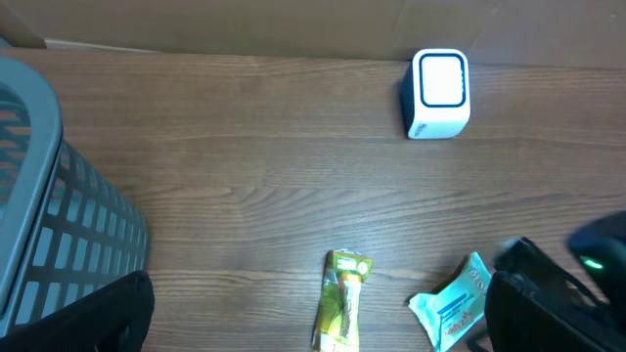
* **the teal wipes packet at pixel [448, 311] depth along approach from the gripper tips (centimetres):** 23.8
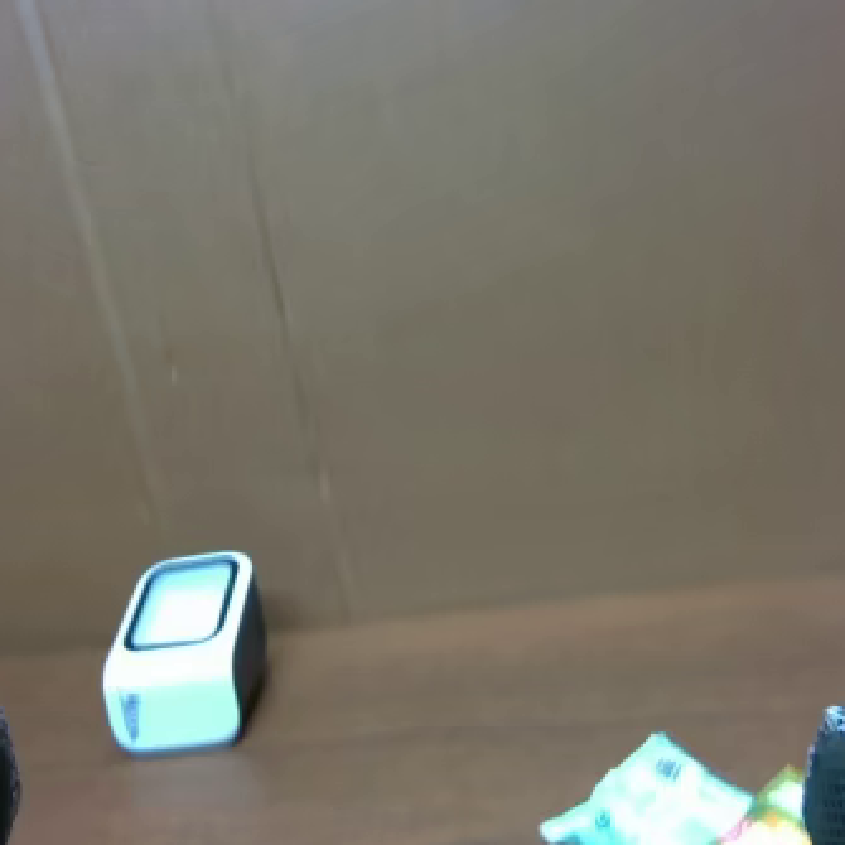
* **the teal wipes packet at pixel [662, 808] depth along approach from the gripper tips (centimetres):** 20.2
